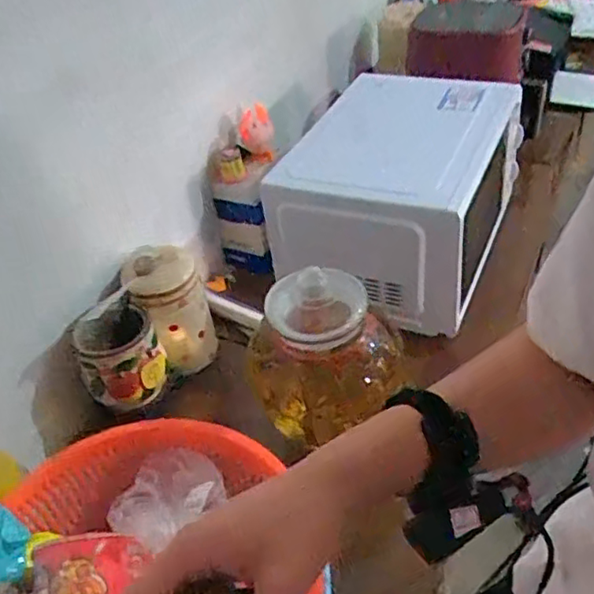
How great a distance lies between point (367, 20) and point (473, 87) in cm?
63.5

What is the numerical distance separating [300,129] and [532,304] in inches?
47.76

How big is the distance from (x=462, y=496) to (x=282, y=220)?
596 millimetres

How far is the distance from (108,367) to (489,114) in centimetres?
73.7

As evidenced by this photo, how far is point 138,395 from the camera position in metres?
0.898

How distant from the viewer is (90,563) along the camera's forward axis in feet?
1.985

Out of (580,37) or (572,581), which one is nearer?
(572,581)

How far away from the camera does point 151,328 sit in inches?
35.07

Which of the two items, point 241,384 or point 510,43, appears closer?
point 241,384

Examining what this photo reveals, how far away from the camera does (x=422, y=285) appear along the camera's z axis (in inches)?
38.49

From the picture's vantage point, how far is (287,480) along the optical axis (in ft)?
1.250

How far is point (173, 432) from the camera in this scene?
2.485 feet

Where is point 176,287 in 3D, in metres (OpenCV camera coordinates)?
(-0.185, -0.015, 0.947)

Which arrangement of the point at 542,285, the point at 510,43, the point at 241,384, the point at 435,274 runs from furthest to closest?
the point at 510,43
the point at 241,384
the point at 435,274
the point at 542,285

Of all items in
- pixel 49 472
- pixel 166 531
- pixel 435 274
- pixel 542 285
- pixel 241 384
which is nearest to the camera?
pixel 542 285

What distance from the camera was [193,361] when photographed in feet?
3.303

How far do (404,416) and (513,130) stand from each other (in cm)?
85.0

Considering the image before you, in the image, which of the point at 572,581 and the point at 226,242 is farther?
the point at 226,242

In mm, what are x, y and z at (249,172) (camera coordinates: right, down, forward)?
(-89, -231, 1149)

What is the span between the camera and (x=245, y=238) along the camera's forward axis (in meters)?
1.194

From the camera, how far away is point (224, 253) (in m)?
1.191

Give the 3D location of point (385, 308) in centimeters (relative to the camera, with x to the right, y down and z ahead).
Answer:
(14.5, 1.9, 100.5)

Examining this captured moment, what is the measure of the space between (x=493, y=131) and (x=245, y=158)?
44.2cm
